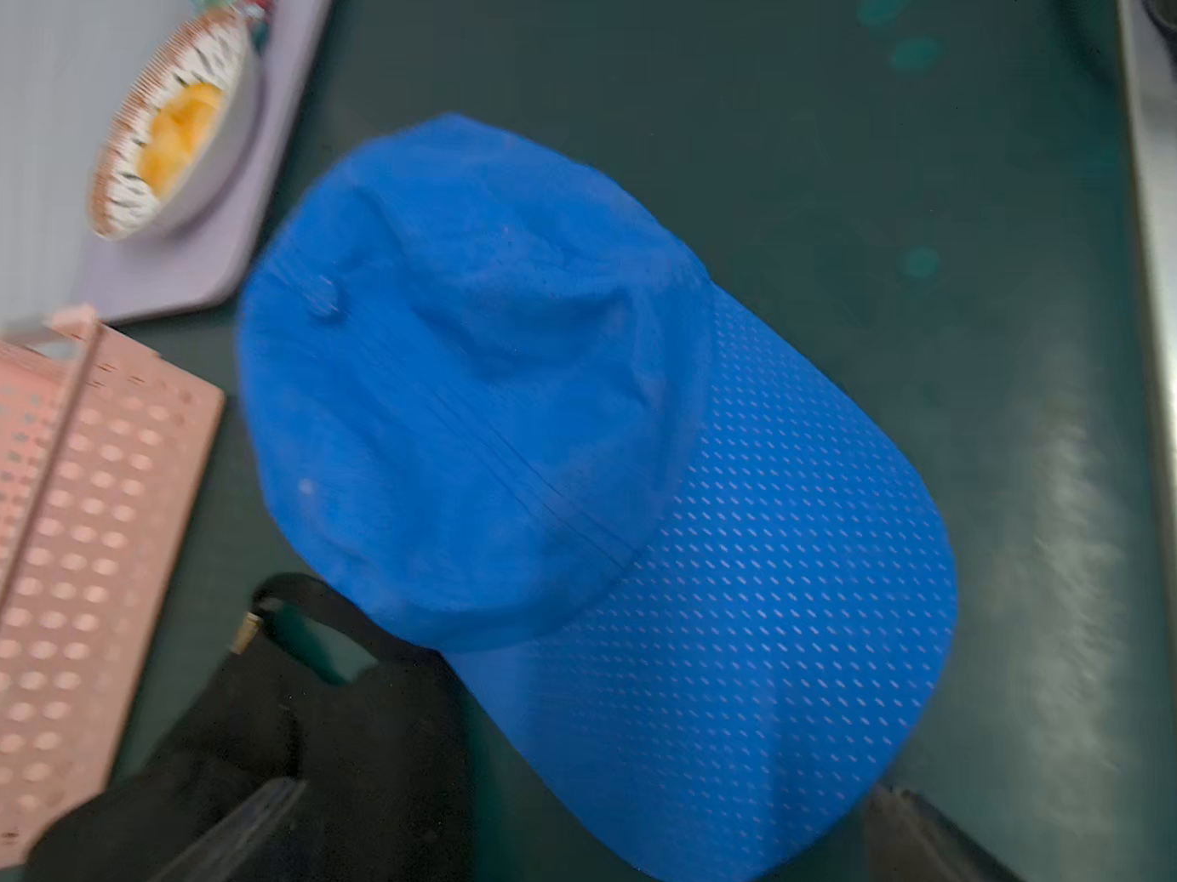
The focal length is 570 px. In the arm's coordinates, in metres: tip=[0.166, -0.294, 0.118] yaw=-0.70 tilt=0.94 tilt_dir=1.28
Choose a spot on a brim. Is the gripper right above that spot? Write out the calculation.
Brim: at (712, 710)
Going straight down, the gripper lands at: (733, 776)
Gap right in the picture: about -0.003 m
Gap up in the picture: about 0.018 m
Picture right, in the arm's axes = (cos(yaw), sin(yaw)) = (cos(-0.70), sin(-0.70)) = (0.765, -0.644)
Picture up, in the arm's axes = (-sin(yaw), cos(yaw)) = (0.644, 0.765)
Move = gap right * picture right + gap up * picture up = -0.003 * (0.765, -0.644) + 0.018 * (0.644, 0.765) = (0.009, 0.016) m
Goal = tip + move = (0.166, -0.294) + (0.009, 0.016) = (0.175, -0.278) m
Length of the move = sqrt(0.009^2 + 0.016^2) = 0.018 m
Lined up (within 0.02 m)? 0.018 < 0.02, so yes
